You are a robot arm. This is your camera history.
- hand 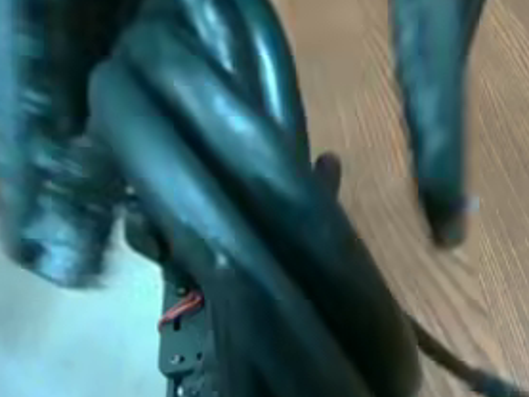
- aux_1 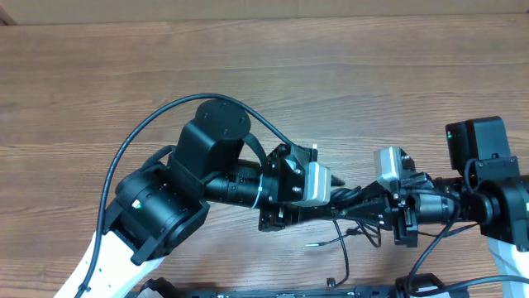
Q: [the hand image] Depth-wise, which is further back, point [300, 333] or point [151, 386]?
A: Point [151, 386] is further away.
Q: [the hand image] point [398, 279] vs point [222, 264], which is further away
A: The farther one is point [398, 279].
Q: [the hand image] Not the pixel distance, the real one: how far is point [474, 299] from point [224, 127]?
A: Looks like 486 mm.
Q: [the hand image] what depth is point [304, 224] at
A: Roughly 65 mm from the viewpoint.
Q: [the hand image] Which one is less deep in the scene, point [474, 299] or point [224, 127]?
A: Pretty sure it's point [224, 127].
